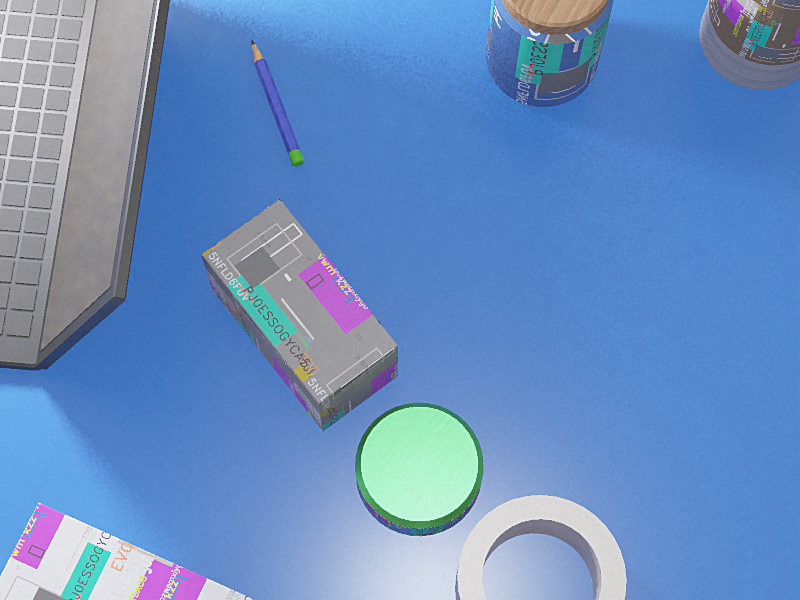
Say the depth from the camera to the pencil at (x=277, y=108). 1220 mm.
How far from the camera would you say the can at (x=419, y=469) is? 1108 mm, roughly.
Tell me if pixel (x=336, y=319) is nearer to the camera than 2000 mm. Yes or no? Yes
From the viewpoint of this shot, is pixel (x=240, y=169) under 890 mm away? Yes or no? No
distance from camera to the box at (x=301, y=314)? 1102 mm from the camera.
